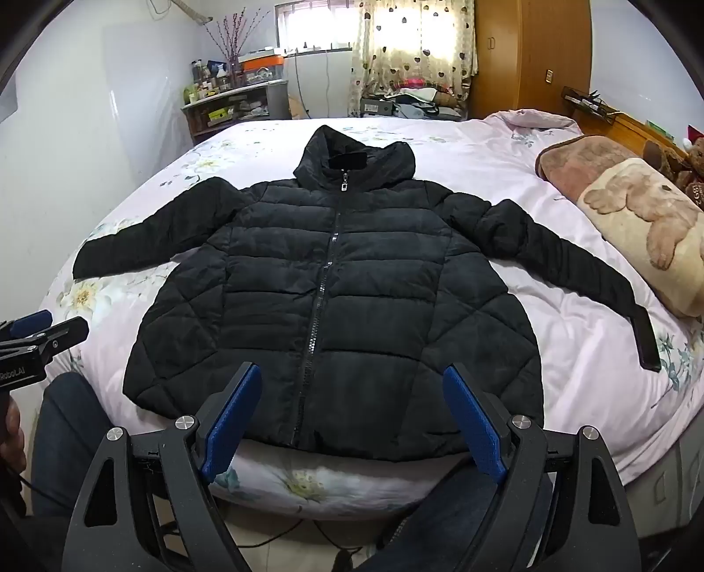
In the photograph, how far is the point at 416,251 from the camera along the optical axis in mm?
359

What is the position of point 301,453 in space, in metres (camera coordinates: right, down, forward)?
(-0.045, 0.145, 0.218)

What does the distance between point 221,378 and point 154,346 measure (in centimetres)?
10.1

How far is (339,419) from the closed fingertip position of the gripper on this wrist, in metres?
0.102

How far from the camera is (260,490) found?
0.709 ft

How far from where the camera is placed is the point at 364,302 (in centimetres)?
29.7

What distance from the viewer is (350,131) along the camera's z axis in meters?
0.898

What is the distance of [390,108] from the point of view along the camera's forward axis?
4.772 feet

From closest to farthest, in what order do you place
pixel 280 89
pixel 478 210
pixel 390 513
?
pixel 390 513, pixel 478 210, pixel 280 89

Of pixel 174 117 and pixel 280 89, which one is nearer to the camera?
pixel 174 117

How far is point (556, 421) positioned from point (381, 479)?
201 mm

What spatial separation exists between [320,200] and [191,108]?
1.790 m

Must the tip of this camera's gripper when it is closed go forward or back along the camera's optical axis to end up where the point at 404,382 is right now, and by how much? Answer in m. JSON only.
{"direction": "forward", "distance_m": 0.101}

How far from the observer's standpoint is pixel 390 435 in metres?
0.201

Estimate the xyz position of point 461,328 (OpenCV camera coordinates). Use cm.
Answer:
(11.3, 3.2, 25.8)

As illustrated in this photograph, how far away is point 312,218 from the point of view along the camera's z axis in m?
0.421

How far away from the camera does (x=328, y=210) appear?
440 millimetres

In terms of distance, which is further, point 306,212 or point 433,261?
point 306,212

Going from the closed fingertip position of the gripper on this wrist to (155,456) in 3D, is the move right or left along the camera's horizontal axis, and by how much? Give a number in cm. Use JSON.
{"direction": "left", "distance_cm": 5.8}

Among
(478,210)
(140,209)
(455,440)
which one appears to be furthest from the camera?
(140,209)

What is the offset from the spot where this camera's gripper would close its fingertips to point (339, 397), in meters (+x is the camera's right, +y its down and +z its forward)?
(-0.011, 0.050, 0.092)

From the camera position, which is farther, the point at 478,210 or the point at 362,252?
the point at 478,210

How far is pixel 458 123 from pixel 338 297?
1.241m

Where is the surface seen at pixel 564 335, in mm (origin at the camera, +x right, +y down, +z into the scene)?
(289, 52, 278)

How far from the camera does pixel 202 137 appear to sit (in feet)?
4.974

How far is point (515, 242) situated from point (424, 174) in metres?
0.329

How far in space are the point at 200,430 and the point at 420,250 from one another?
0.343 m
